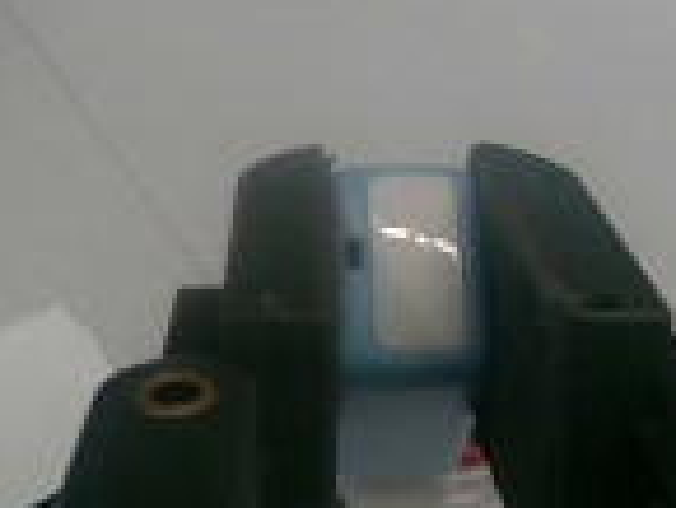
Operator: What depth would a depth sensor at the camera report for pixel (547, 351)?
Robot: 0.075m.
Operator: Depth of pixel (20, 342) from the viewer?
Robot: 0.229m.
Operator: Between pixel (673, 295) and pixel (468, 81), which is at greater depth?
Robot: Pixel (468, 81).
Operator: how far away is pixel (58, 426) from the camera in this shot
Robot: 0.217m.
